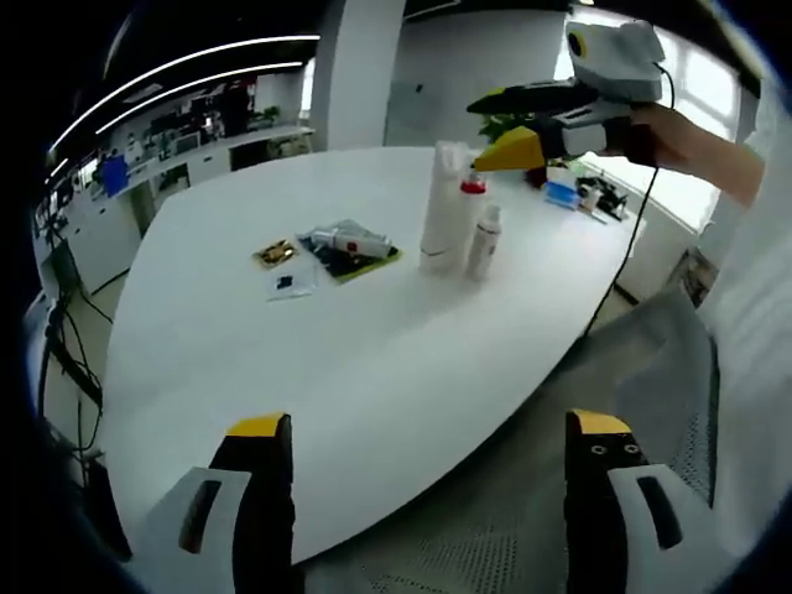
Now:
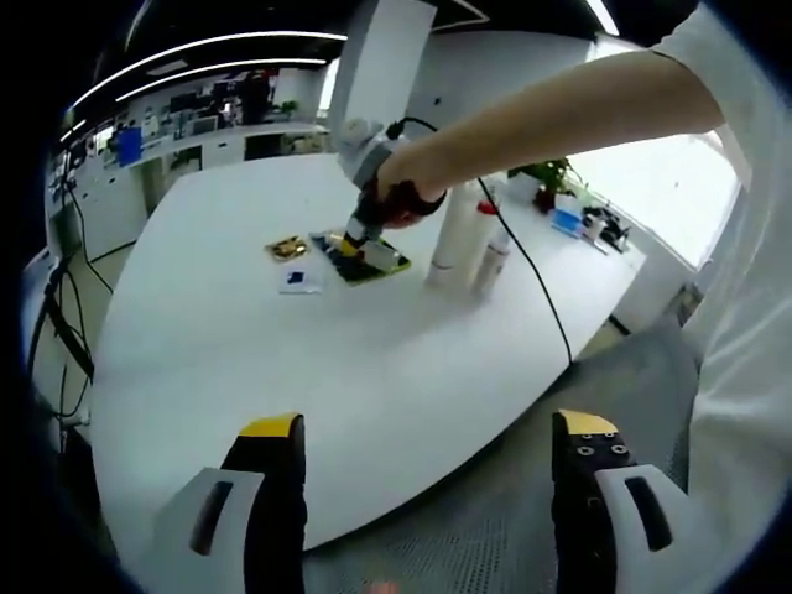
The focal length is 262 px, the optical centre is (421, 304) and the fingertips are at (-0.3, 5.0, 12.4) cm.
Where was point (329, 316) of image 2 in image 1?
[321, 316]
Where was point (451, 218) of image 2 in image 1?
[434, 202]
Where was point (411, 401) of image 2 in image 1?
[409, 395]
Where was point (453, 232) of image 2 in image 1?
[439, 216]
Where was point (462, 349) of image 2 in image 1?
[459, 336]
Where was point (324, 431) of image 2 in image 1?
[320, 431]
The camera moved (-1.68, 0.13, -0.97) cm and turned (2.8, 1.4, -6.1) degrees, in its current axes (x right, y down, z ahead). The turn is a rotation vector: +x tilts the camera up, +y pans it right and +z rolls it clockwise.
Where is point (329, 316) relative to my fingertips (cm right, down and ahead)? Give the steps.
Same point in image 1: (321, 316)
Lens distortion: too large to triangulate
Depth ≈ 29.7 cm
Right of the camera ≈ -10.9 cm
Down from the camera ≈ 1.4 cm
Offset = (right, down, depth) − fingertips = (-10.9, 1.4, 29.7) − (-0.3, 5.0, 12.4) = (-10.6, -3.6, 17.3) cm
Between the fingers? no
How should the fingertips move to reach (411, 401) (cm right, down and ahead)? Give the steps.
Same point in image 1: (409, 395)
Lens distortion: small
Without the rotation = (409, 395) rotated by (-2.8, -1.4, 6.1) degrees = (392, 408)
Disparity in x = 392 − 411 = -19 px
Pixels from centre = 392 − 421 = -29 px
Depth = (focal length × move right − pixels from centre × move ahead) / disparity = (262 × (-1.68) − (-29) × (-0.97)) / (-19) = (-440.16 − 28.13) / (-19) = -468.29 / (-19) = 24.6 cm
Right of the camera ≈ -1.0 cm
Down from the camera ≈ 9.6 cm
Offset = (right, down, depth) − fingertips = (-1.0, 9.6, 24.6) − (-0.3, 5.0, 12.4) = (-0.7, 4.6, 12.2) cm
Between the fingers? no
